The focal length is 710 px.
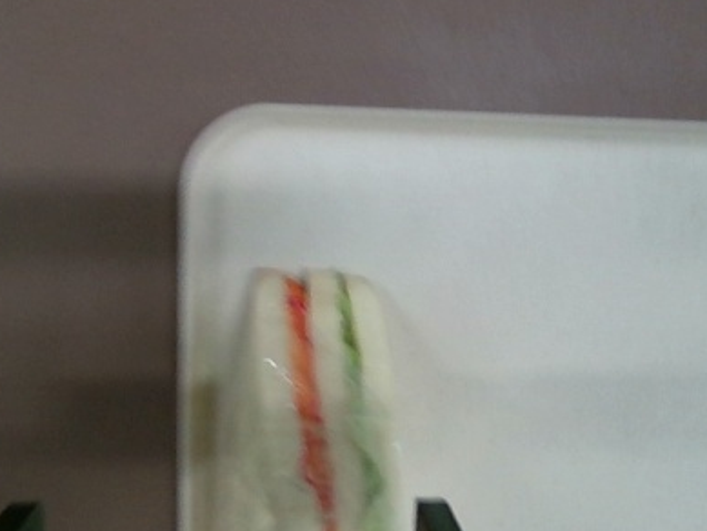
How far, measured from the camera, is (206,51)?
274mm

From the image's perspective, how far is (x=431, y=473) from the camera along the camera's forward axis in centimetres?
30.5

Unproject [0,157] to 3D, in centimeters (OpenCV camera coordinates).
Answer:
(-14.1, -4.3, 27.3)

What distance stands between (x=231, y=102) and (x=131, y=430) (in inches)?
5.58

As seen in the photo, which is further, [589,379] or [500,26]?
[589,379]

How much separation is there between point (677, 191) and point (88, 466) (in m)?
0.272

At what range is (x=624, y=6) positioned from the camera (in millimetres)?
285

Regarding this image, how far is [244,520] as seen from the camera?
26.3 centimetres

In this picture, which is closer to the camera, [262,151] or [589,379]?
[262,151]

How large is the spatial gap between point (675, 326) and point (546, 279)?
0.061 metres

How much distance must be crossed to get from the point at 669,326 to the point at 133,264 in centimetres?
22.6

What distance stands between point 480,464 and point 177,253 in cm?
15.6

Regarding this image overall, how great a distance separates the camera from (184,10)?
27.1cm

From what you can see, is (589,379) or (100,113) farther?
(589,379)

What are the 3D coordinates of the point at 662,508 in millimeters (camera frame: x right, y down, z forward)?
(135, 106, 317)

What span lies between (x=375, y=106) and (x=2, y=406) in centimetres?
19.7

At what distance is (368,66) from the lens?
280 mm

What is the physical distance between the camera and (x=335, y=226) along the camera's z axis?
0.286m

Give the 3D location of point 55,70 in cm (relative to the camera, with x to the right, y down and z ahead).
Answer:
(-11.8, -7.7, 27.0)

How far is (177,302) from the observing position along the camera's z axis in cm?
28.7

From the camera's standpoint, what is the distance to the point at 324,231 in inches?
11.24
